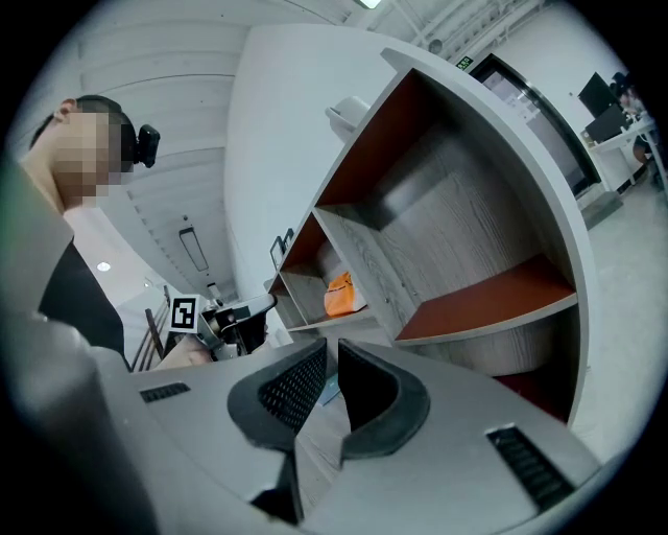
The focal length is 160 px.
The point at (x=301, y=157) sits 0.445 m from the camera.
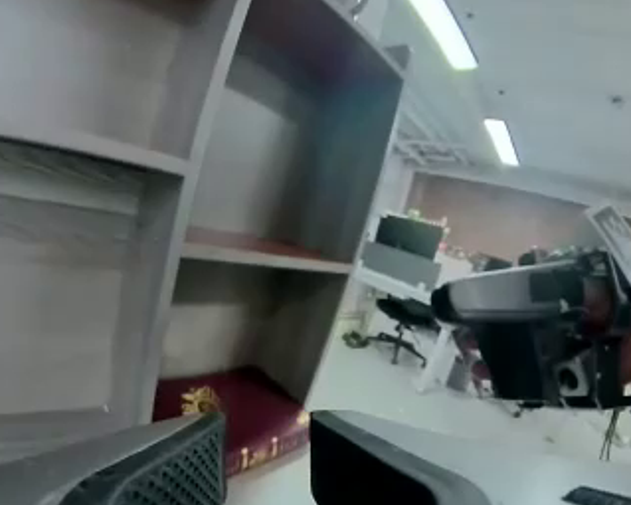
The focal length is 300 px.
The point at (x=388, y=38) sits 2.388 m from the camera.
